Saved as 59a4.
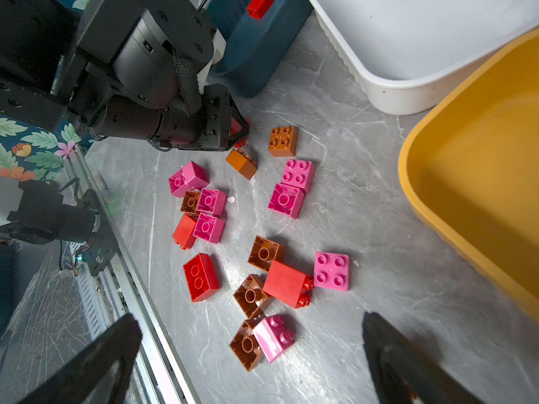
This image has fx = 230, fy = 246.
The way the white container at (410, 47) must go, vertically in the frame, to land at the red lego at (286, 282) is down.
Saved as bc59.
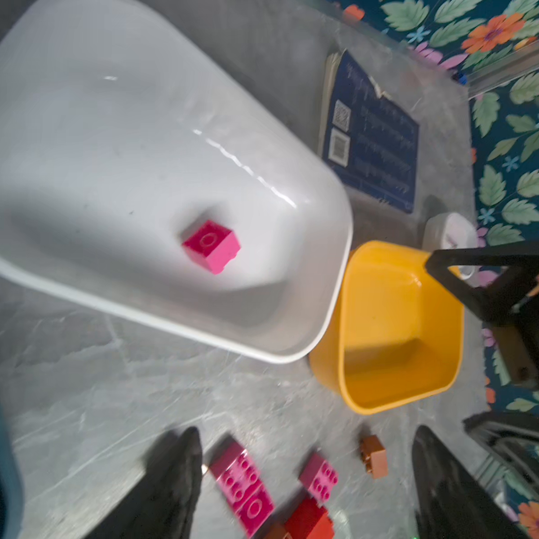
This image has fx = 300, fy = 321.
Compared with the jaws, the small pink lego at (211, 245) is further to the left in the image.
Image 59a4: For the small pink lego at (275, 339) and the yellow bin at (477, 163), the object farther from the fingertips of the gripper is the yellow bin.
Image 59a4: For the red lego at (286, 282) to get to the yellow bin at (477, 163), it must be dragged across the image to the right.
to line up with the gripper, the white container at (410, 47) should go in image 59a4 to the left.
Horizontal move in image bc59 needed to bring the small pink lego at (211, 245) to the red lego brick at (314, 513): right.
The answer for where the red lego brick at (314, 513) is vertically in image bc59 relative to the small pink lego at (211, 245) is down.
